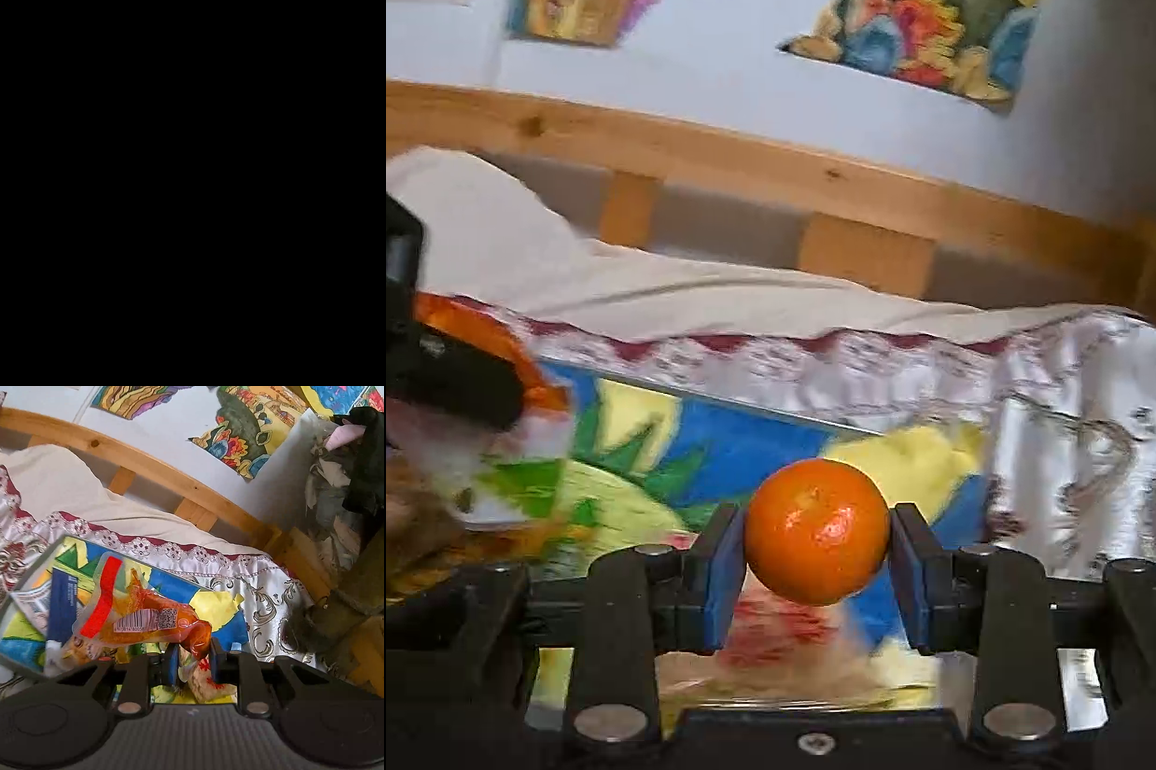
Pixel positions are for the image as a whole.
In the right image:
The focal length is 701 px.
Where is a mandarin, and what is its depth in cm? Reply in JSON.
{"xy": [817, 530], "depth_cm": 12.9}
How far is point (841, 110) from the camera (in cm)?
65.0
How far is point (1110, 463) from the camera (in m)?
0.38
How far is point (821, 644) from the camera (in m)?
0.23
